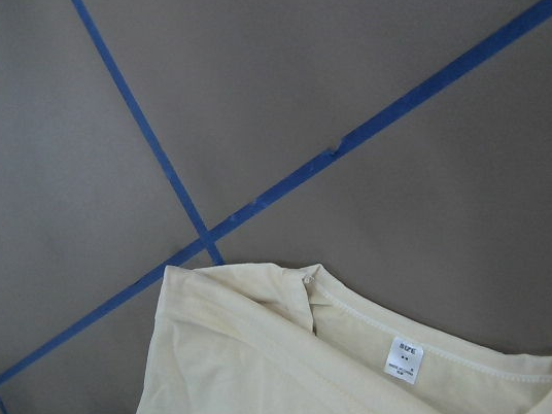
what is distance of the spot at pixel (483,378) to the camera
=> 281 millimeters
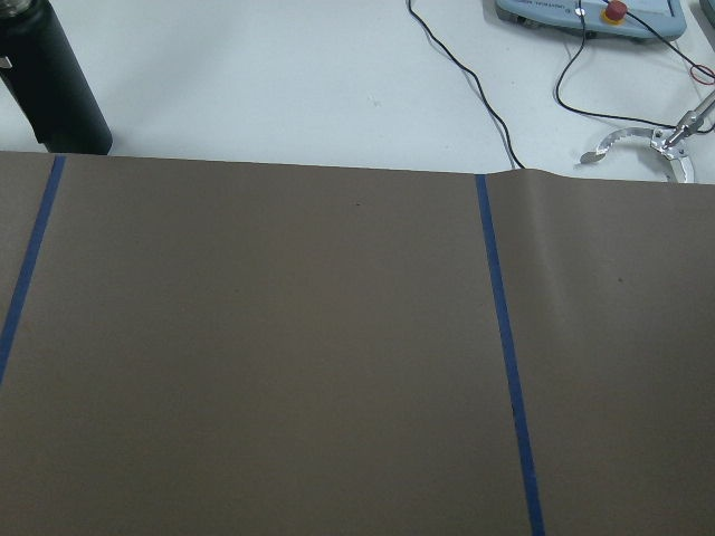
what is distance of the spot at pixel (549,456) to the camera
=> 405 millimeters
